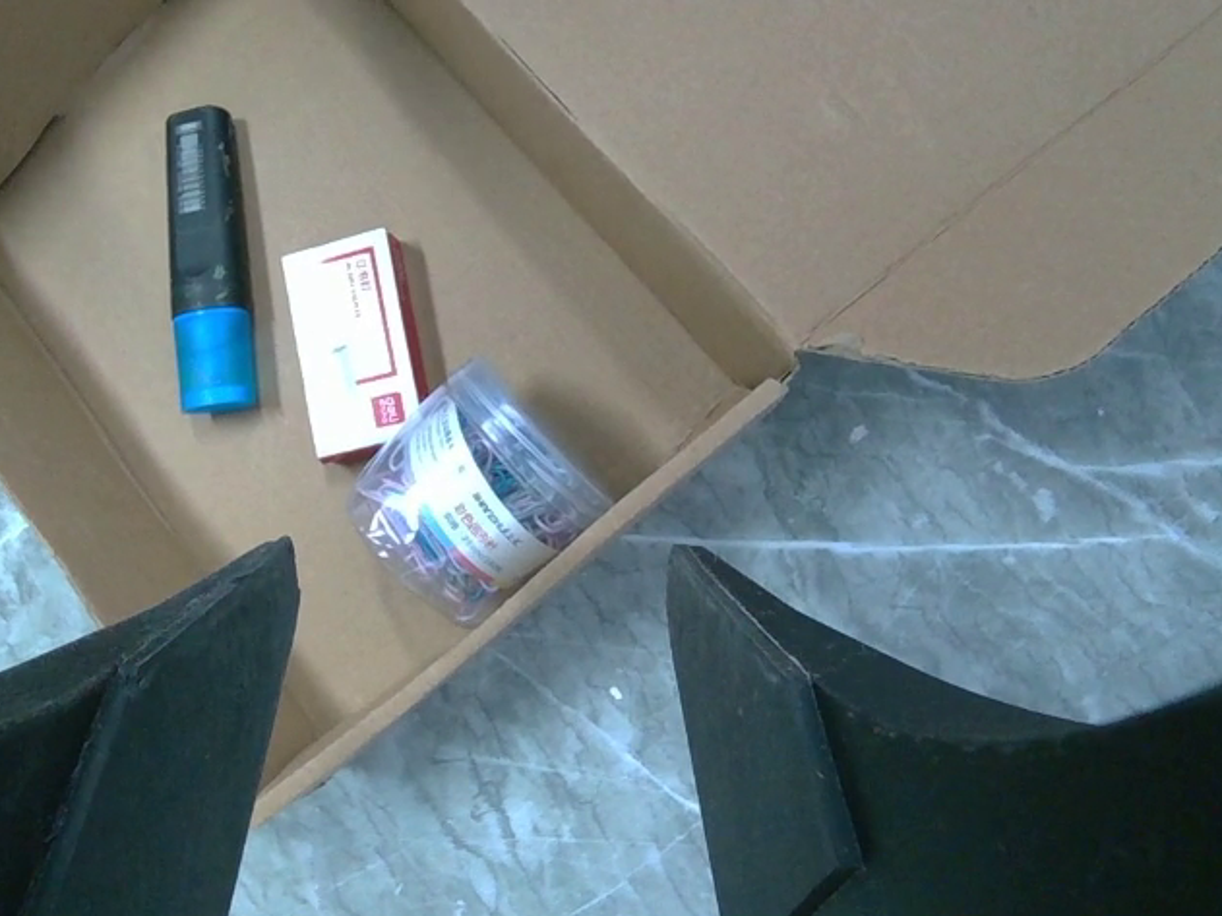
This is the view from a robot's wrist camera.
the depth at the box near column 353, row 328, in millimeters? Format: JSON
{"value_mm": 268}
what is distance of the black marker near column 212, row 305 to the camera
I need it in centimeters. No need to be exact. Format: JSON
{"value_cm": 28}
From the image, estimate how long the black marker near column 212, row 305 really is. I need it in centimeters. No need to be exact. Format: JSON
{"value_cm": 11}
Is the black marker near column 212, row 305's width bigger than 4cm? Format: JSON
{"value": false}
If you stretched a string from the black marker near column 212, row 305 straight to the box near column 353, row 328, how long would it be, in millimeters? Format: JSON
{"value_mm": 51}
